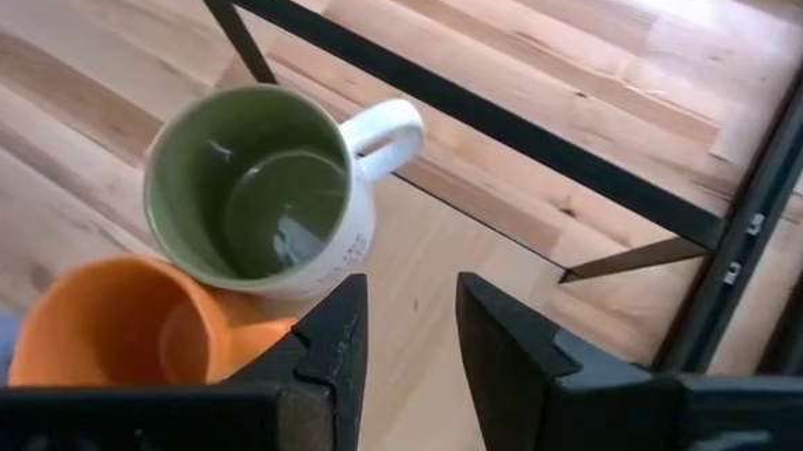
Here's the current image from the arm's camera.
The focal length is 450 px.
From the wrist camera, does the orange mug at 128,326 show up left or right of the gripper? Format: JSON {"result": "left"}
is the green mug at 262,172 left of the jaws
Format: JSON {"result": true}
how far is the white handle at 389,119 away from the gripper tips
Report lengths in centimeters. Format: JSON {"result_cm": 11.8}
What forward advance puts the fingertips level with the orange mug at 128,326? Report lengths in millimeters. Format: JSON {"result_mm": 105}
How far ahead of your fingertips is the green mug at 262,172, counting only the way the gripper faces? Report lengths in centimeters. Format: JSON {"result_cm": 18.0}
